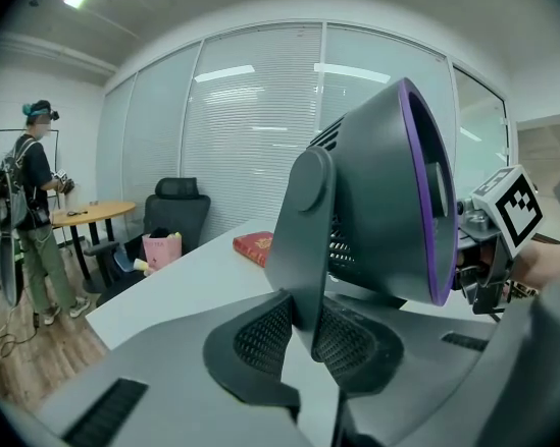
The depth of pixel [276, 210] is 109 centimetres.
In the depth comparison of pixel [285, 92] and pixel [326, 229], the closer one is pixel [326, 229].
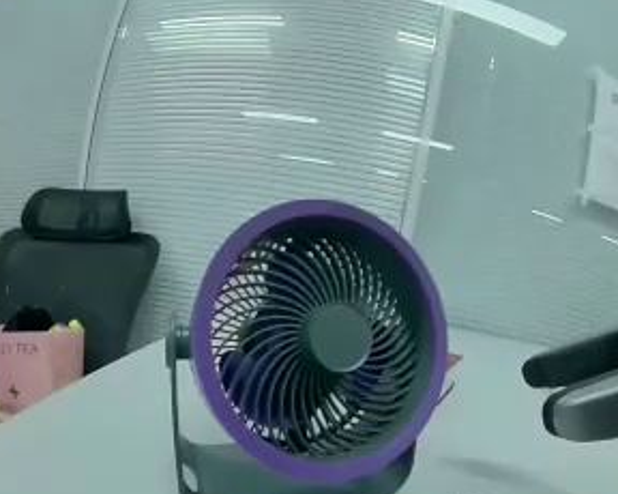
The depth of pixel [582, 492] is 18 centimetres.
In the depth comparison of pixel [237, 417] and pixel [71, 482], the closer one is pixel [237, 417].
